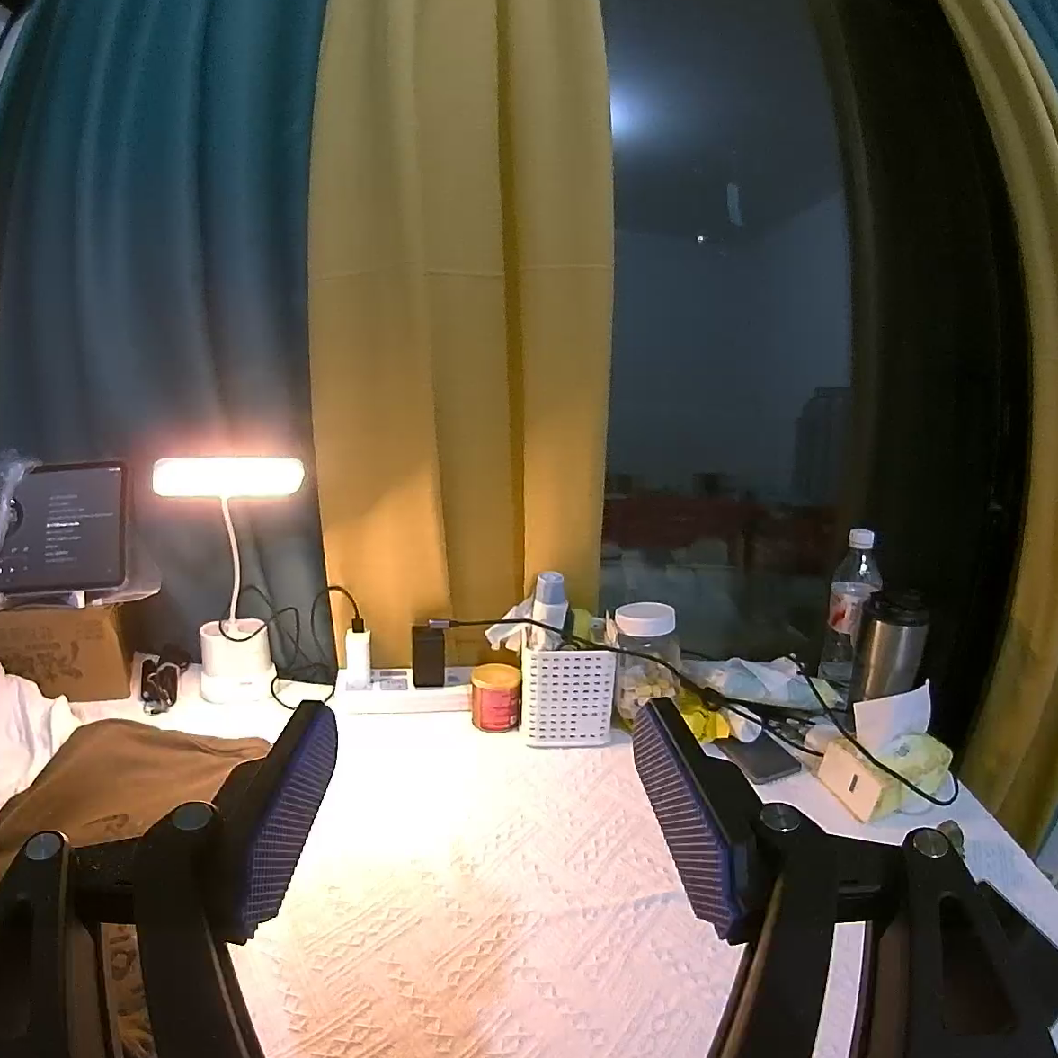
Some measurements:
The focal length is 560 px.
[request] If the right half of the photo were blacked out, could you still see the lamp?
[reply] yes
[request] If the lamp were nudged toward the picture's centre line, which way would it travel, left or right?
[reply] right
